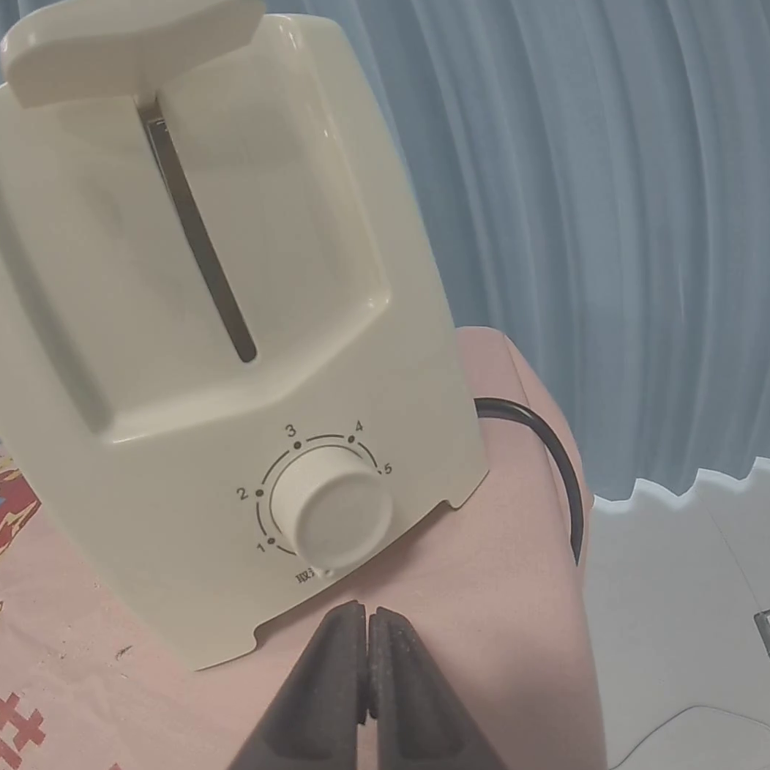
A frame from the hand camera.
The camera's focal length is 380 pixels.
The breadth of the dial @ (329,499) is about 26 mm.
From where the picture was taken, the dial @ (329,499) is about 87 mm away.
